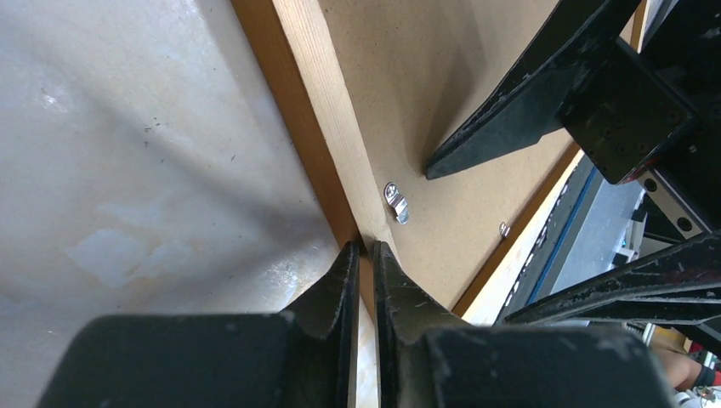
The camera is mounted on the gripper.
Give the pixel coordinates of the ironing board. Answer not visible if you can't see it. not visible
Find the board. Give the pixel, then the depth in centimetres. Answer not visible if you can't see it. (407, 76), 15 cm
